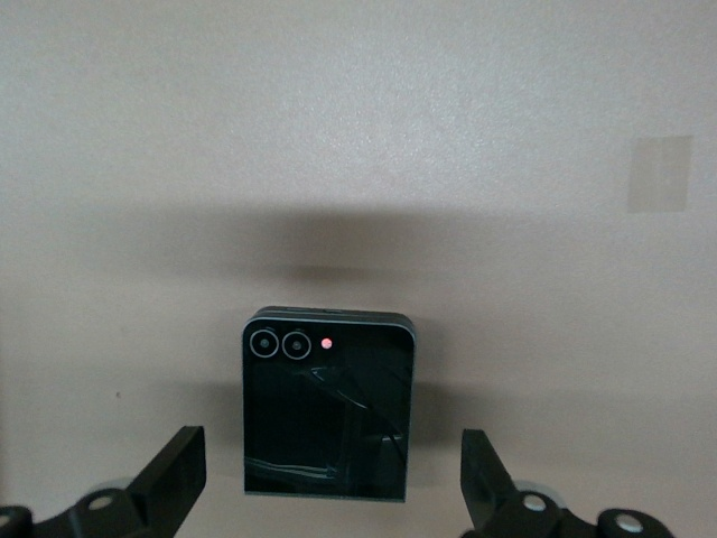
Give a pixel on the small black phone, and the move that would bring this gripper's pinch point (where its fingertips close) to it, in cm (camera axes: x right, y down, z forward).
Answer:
(327, 404), offset (-0.4, -0.9, 1.5)

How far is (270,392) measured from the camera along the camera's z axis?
0.179 m

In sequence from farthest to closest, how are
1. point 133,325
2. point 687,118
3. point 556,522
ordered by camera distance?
point 133,325 > point 687,118 > point 556,522

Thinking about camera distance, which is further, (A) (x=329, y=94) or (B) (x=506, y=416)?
(B) (x=506, y=416)

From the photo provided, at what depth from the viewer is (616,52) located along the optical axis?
0.162 m

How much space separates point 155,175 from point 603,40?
0.183m

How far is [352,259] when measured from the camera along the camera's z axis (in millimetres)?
183

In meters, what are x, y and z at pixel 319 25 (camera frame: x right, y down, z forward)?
(-0.016, -0.095, 0.164)

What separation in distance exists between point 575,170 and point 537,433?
0.115 m

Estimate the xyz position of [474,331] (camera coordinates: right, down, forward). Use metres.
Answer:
(0.048, 0.025, 0.187)

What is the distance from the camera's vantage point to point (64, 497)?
0.210 meters

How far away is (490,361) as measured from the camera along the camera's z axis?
189mm

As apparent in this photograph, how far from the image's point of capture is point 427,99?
168mm

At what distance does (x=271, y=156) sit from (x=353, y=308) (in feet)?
0.234

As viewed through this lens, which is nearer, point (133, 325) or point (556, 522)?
point (556, 522)

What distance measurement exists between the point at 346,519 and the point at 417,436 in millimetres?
56

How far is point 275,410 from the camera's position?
180mm

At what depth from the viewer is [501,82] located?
166 millimetres
